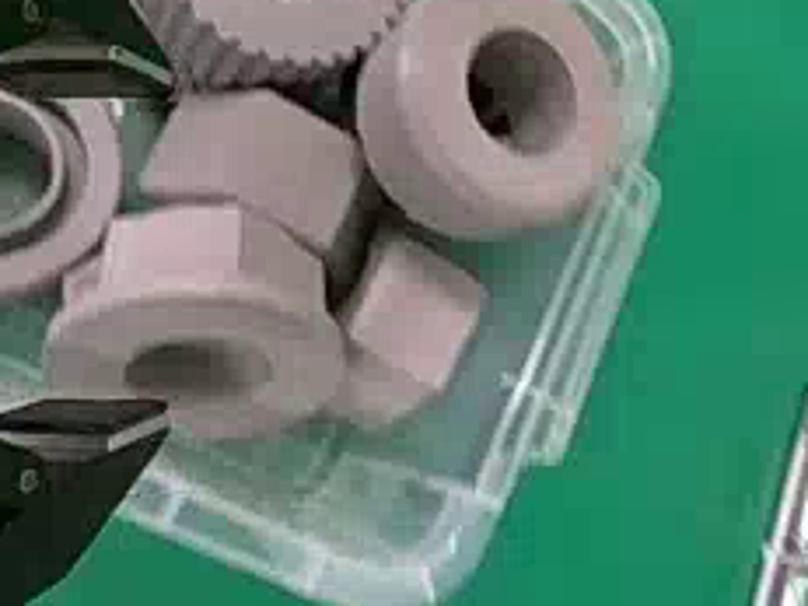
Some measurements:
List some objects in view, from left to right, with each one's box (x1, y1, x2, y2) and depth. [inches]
gray flanged bushing: [45, 203, 343, 441]; 9.2 in
gray hexagonal nut: [140, 91, 378, 273]; 11.6 in
gray hexagonal nut: [329, 231, 486, 431]; 12.6 in

